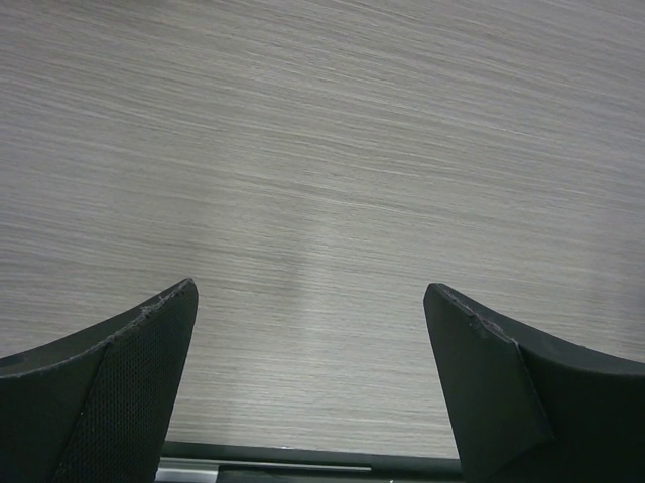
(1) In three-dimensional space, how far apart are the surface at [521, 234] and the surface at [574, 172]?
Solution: roughly 9.8 centimetres
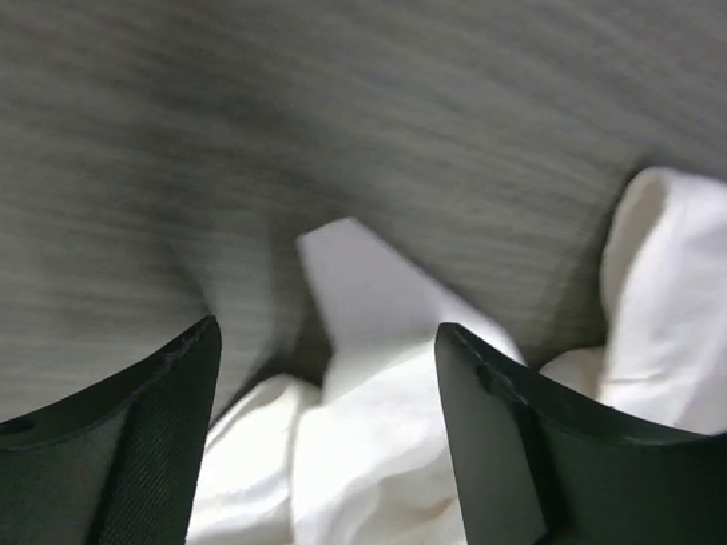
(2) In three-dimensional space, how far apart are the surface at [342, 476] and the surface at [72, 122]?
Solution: roughly 15.1 centimetres
